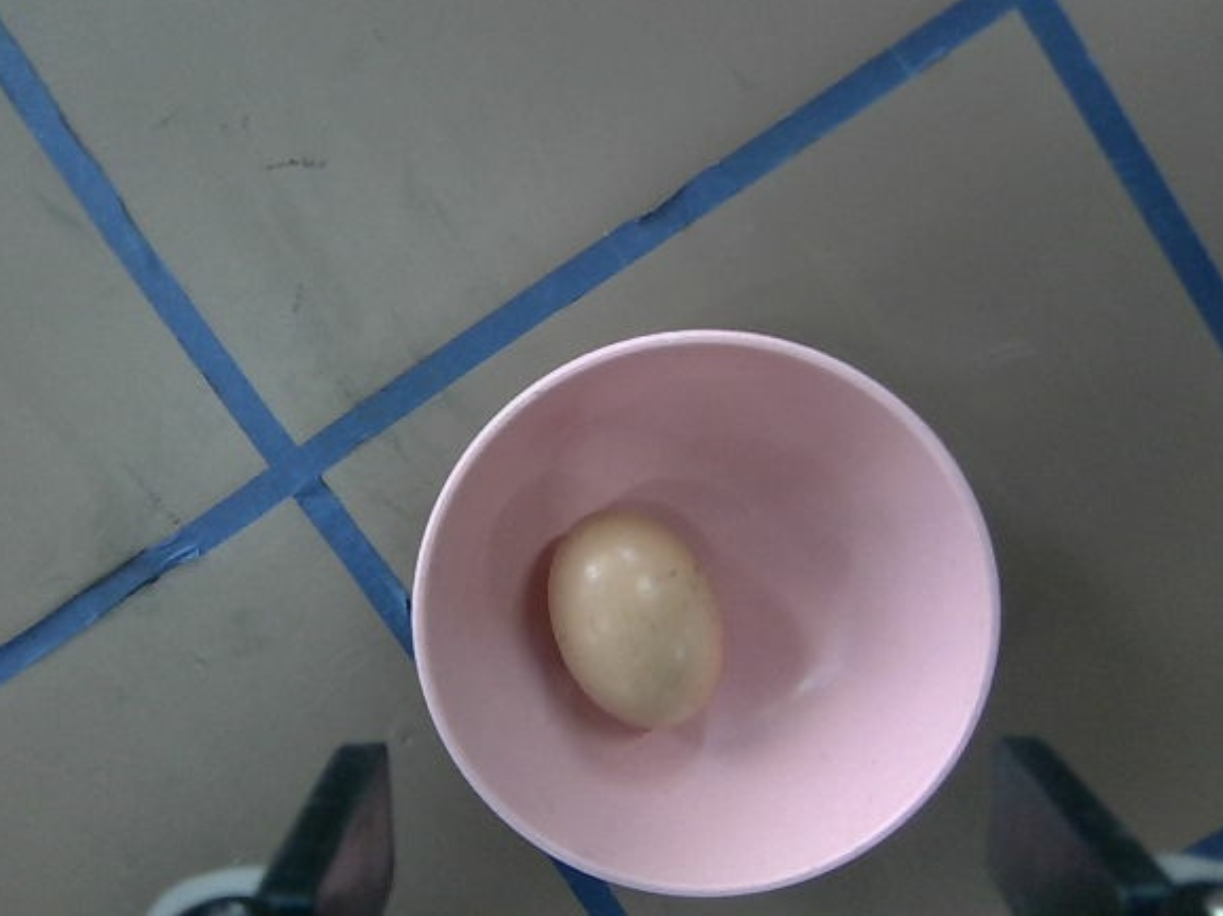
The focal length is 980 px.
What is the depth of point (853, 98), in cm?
26.3
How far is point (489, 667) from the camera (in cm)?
25.1
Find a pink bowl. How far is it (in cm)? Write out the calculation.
Pixel: (919, 538)
Opposite edges: (413, 613), (999, 613)
Apparent span = 999 - 413 = 586 px
True span: about 13.4 cm
Depth = focal length * true span / apparent span = 980 * 13.4 / 586 = 22.4 cm
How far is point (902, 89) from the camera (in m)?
0.263
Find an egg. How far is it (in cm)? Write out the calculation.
Pixel: (637, 618)
Opposite edges: (573, 528), (697, 713)
Apparent span = sqrt((697 - 573)^2 + (713 - 528)^2) = 223 px
True span: about 5.7 cm
Depth = focal length * true span / apparent span = 980 * 5.7 / 223 = 25.0 cm
